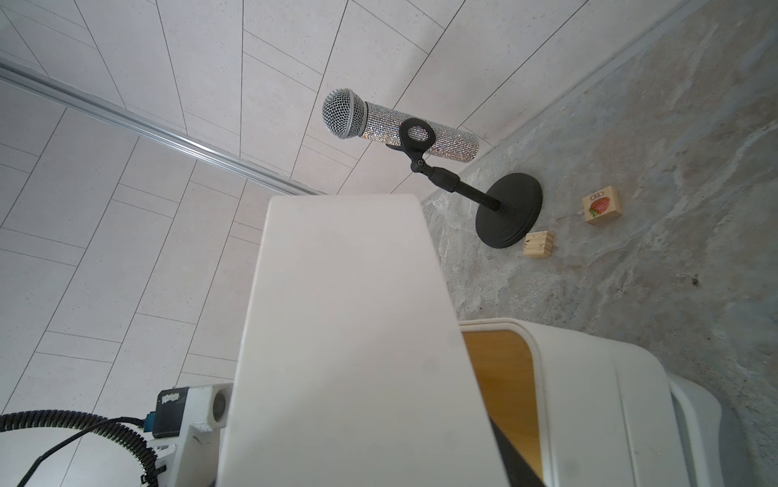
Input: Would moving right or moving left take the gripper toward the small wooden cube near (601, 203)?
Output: Right
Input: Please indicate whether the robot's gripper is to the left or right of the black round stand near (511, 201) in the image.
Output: Left
